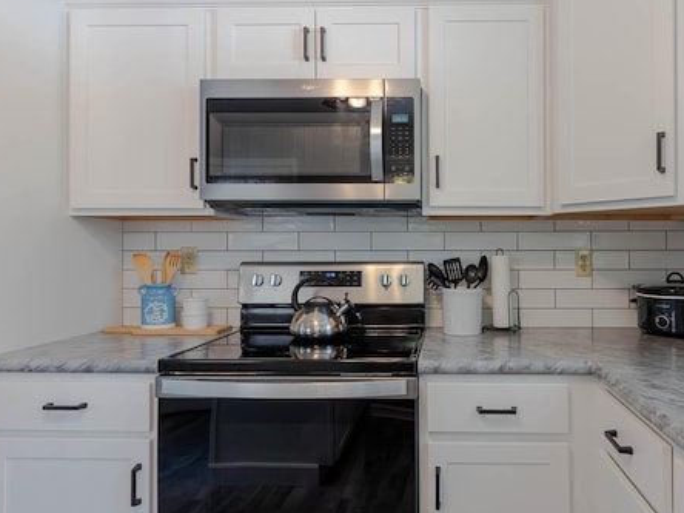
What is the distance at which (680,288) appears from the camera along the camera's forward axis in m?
1.89

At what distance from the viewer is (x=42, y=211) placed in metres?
1.87

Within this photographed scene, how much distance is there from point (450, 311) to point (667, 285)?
2.68 ft

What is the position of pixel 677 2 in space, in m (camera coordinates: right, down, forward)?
(0.92, -0.70, 1.51)

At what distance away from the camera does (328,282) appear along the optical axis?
215cm

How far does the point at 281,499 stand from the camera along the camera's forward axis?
150 cm

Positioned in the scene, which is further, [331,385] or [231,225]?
[231,225]

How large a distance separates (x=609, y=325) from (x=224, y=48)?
1.81 metres

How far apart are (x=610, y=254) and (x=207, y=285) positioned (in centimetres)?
164

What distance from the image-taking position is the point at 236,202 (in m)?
1.89

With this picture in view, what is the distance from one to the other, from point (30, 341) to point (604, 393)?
174 cm

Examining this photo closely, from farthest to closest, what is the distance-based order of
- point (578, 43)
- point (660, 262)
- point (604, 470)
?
point (660, 262) → point (578, 43) → point (604, 470)

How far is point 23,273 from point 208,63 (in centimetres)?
95

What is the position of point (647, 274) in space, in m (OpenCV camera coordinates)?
(1.21, 0.07, 2.13)

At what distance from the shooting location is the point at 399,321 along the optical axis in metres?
2.13

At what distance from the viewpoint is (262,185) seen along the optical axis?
6.05 feet

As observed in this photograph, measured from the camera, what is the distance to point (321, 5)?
197 cm

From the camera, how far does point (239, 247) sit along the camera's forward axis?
7.46 feet

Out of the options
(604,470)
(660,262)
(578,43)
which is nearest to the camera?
(604,470)

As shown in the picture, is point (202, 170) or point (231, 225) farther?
point (231, 225)

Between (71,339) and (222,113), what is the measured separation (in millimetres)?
968

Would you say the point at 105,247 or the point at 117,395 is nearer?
the point at 117,395

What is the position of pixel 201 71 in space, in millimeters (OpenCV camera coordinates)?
(-504, -660, 1989)
